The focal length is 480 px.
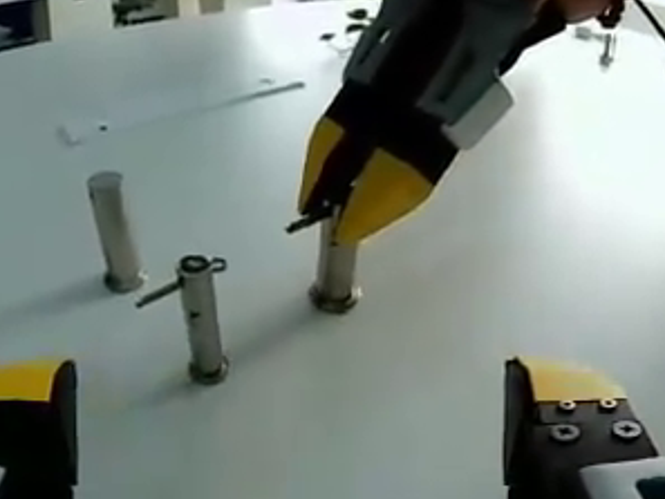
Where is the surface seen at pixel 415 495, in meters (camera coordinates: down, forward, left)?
(0.096, 0.164, -0.034)

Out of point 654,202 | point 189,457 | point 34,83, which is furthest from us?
point 34,83

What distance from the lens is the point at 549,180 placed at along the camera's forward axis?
38.4 centimetres

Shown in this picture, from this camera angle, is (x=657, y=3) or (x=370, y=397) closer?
(x=370, y=397)

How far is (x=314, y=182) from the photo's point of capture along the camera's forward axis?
8.59 inches

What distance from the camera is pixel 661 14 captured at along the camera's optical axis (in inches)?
64.50

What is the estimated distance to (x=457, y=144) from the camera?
193mm

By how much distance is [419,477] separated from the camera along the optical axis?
0.171 metres

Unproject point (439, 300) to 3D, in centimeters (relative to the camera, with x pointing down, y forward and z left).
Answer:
(3.0, 25.8, -5.9)

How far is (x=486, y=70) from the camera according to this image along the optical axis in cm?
17.6

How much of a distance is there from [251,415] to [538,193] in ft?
0.939

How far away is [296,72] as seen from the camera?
0.606 metres

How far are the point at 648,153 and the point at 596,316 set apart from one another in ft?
1.071

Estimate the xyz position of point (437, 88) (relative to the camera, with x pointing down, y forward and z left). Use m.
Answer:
(-0.066, 0.188, -0.046)

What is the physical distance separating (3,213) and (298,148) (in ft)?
0.829

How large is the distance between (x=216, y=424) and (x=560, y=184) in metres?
0.336

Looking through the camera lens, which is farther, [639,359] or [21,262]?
[21,262]

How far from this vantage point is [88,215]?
29.7 centimetres

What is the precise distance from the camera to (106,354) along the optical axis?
0.206 metres

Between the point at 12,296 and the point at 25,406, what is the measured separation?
186 mm

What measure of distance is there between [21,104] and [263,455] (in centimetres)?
52.9

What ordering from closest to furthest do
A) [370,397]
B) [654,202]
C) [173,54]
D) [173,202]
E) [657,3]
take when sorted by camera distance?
[370,397]
[173,202]
[654,202]
[173,54]
[657,3]
